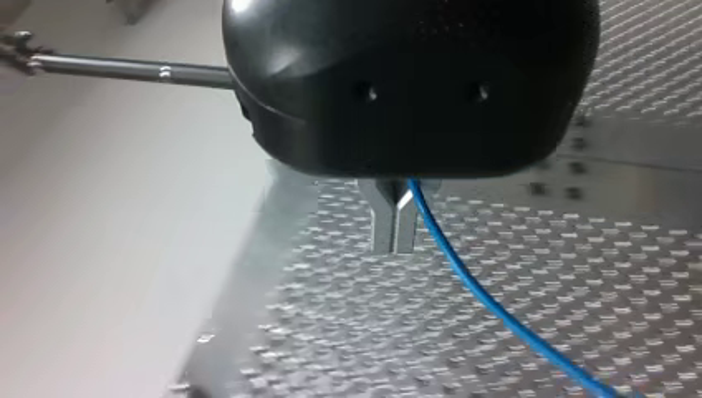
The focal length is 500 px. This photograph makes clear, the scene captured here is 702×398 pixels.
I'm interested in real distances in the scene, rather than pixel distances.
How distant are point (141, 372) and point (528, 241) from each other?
13.48 inches

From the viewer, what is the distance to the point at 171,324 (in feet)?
1.460

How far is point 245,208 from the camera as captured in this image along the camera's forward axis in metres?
0.518

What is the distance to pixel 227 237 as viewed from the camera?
0.495 m

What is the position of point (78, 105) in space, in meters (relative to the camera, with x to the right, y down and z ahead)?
(-0.381, -0.150, 0.692)

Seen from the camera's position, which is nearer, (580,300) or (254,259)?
(580,300)

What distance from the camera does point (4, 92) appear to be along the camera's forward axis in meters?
0.738

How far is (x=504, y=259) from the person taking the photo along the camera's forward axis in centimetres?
41.7

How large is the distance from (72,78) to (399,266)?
23.16 inches

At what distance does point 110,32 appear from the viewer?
78.7cm

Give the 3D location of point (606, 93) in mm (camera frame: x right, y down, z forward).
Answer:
(250, -121, 505)

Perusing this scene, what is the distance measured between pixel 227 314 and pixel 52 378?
6.38 inches

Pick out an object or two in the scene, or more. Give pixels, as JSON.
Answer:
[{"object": "cable", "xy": [472, 282]}]

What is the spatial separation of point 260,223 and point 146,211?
0.483ft

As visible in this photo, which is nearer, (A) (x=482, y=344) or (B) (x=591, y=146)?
(A) (x=482, y=344)

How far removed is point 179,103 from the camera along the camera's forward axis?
0.665 meters

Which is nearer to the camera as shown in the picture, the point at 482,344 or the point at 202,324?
the point at 482,344

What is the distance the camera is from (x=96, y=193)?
0.578 meters
